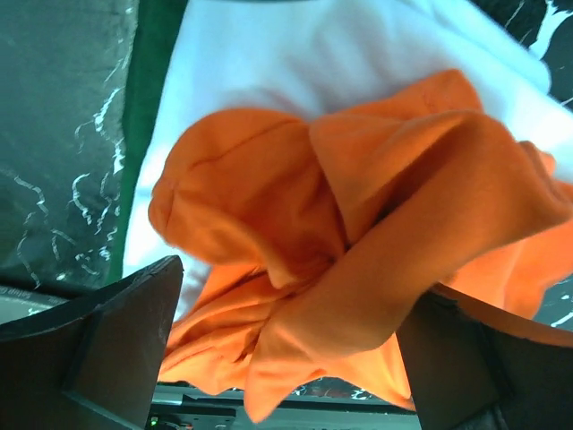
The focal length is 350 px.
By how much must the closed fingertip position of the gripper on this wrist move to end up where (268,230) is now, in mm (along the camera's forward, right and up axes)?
(-17, -5, 15)

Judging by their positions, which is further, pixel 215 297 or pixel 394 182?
pixel 215 297

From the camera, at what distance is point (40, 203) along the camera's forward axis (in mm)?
208

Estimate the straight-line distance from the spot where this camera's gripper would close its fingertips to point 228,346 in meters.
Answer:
0.056

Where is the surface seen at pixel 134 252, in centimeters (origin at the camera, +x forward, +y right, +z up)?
(18.5, -8.1, -1.8)

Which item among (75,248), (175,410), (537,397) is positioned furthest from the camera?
(175,410)

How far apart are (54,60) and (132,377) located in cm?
14.2

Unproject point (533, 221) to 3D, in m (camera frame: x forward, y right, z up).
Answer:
(0.096, 0.068, -0.001)

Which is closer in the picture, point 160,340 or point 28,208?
point 160,340

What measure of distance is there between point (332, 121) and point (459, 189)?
0.157 feet

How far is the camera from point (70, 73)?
0.159 meters

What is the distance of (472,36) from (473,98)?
2.8cm

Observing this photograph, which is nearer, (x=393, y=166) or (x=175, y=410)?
(x=393, y=166)

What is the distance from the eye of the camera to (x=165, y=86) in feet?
0.502

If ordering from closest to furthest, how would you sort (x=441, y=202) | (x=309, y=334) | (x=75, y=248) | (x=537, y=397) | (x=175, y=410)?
1. (x=537, y=397)
2. (x=441, y=202)
3. (x=309, y=334)
4. (x=75, y=248)
5. (x=175, y=410)

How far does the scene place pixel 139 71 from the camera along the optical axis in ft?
0.520

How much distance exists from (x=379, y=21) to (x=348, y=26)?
0.039 feet

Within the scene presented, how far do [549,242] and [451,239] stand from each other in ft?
0.328

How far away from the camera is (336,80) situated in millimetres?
143

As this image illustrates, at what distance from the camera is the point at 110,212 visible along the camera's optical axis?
216mm

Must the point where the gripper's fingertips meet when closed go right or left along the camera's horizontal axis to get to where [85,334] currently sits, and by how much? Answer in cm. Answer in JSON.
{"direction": "left", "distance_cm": 4.5}

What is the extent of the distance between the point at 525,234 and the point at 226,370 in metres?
0.164

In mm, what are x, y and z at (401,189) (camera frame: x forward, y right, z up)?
(111, 36, 9)

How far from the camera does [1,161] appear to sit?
0.187 meters

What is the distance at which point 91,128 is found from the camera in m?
0.178

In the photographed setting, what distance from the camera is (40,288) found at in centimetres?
26.1

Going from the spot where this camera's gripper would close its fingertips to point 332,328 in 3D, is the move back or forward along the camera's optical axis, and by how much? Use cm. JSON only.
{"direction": "back", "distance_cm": 3.2}
